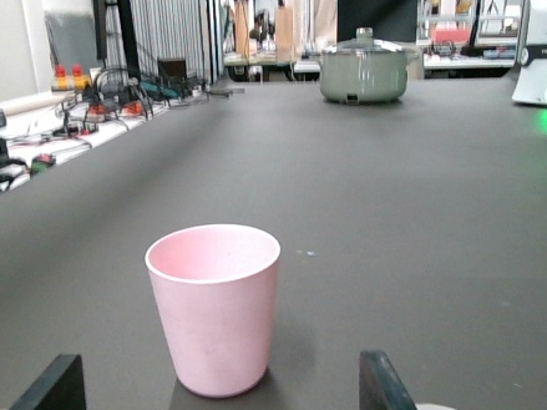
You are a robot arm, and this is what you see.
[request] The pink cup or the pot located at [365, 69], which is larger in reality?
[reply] pot
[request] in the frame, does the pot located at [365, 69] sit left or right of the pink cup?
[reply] right
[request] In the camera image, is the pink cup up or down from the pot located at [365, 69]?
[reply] down
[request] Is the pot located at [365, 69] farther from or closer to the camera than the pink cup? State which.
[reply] farther
